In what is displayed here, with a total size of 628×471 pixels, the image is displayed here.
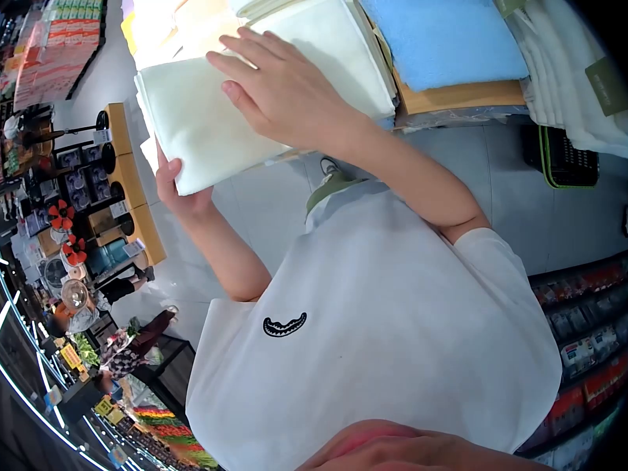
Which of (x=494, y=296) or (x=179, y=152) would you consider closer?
(x=494, y=296)

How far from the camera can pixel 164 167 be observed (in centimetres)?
23.6

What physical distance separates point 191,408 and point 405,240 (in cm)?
35.7

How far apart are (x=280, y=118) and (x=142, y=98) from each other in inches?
6.54

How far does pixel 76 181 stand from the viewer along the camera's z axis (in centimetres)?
155.0

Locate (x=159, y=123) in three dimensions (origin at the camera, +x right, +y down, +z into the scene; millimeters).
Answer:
(-169, -130, 209)

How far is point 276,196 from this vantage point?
1.686 metres

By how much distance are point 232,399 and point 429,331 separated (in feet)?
0.705

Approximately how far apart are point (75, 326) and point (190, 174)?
2.607 metres

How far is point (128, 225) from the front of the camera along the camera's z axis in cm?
208.7

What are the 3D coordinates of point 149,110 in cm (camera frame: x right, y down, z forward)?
(-18.0, -14.5, 19.8)

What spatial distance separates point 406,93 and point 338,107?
109mm

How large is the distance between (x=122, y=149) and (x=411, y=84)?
2.691 m

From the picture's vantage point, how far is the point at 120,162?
1839 millimetres

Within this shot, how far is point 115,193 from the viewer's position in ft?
6.584

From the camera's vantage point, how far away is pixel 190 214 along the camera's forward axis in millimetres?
323

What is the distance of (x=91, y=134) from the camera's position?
1502 millimetres

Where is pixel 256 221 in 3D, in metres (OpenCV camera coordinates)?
(-0.435, -0.105, 1.807)

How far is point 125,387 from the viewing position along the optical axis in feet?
8.695
